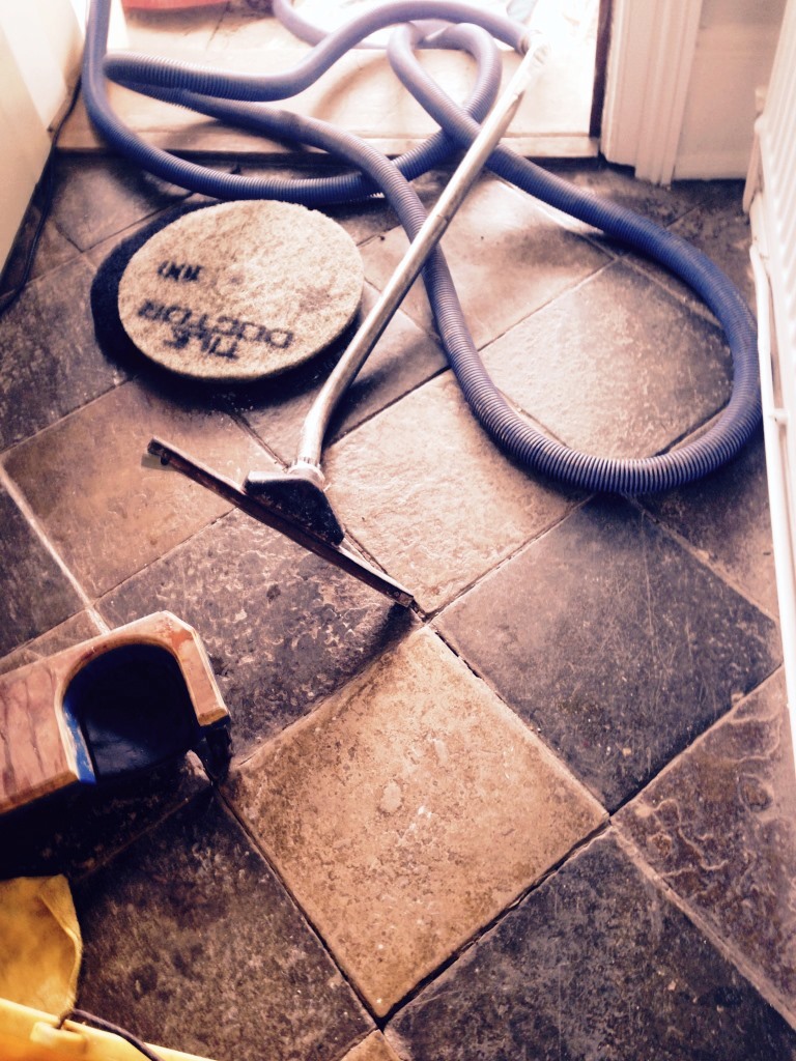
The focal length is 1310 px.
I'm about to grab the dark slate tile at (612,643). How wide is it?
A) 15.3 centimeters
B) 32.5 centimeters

B)

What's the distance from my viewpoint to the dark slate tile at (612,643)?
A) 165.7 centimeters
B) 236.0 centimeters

A)

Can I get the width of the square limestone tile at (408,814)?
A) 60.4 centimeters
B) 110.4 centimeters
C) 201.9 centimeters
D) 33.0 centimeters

D)

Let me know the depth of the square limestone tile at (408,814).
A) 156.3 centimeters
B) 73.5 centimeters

A)

